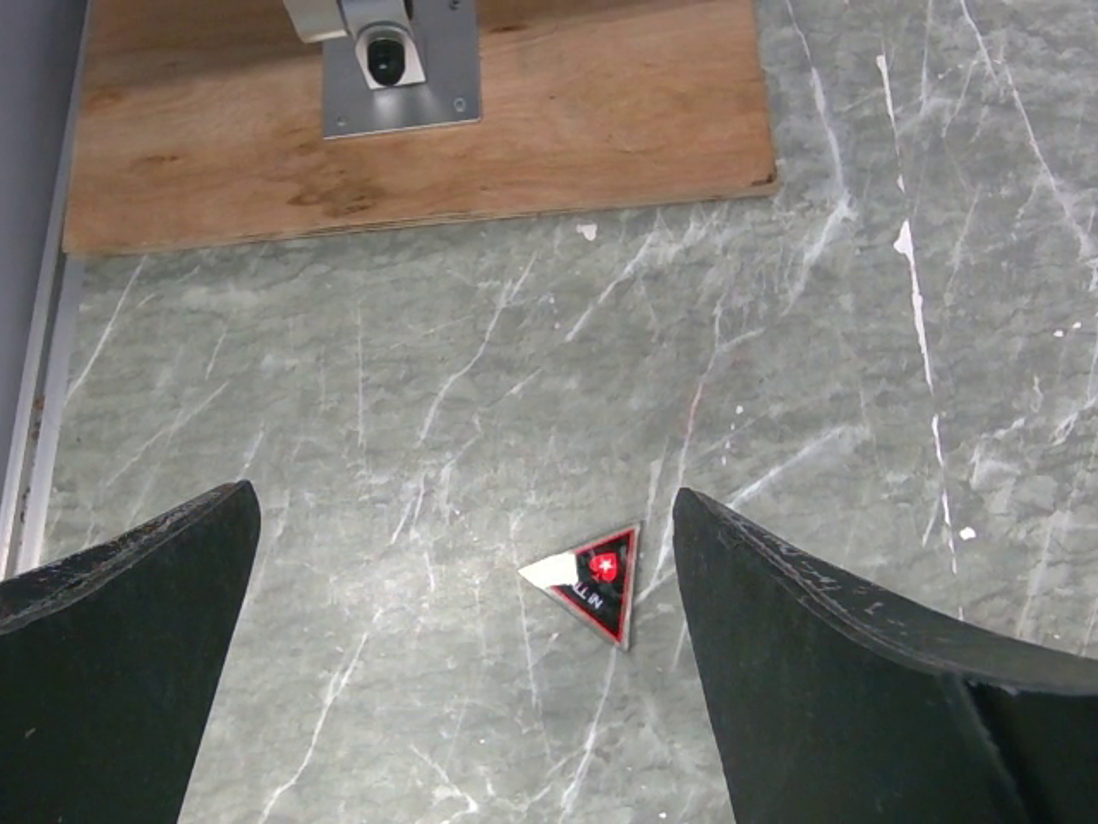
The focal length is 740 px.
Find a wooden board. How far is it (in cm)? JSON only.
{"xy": [623, 124], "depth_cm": 44.1}
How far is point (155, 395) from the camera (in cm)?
44.8
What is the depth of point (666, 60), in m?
0.447
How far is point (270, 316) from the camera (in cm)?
45.1
